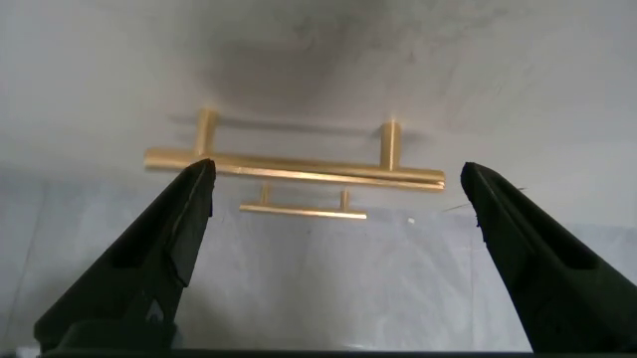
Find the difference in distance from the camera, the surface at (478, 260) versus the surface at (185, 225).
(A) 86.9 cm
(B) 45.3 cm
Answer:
B
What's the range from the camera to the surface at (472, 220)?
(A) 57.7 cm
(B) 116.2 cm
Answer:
A
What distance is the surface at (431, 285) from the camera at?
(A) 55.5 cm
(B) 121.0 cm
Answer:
A
